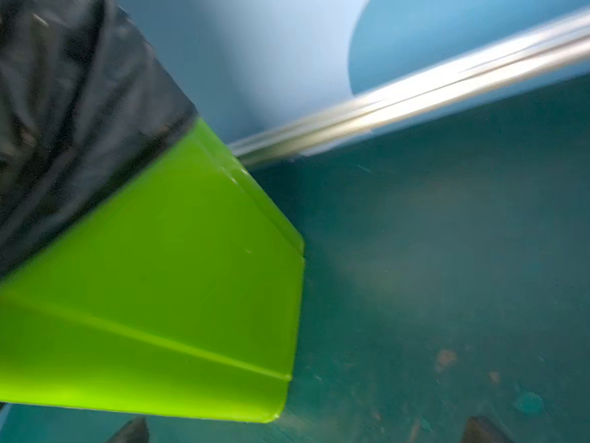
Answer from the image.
Prompt: Give the distance from the end effector fingertips to the lime-green bin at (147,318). (in cm) Spell it out.
Response: eighteen centimetres

